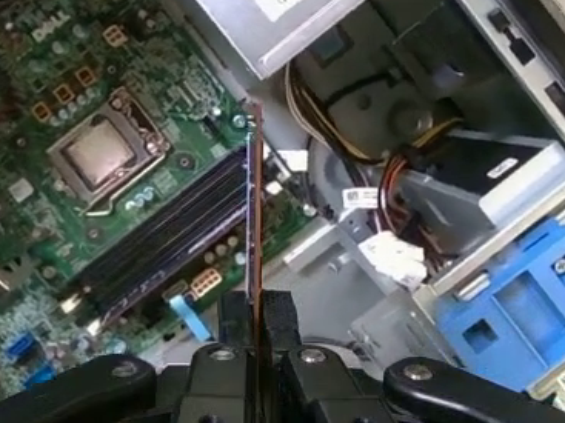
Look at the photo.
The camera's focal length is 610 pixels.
The processor socket is roughly 0.068 meters across.
A straight line from the motherboard at pixel (x=45, y=179) to the processor socket at pixel (x=117, y=145) would be 0.053 meters long.
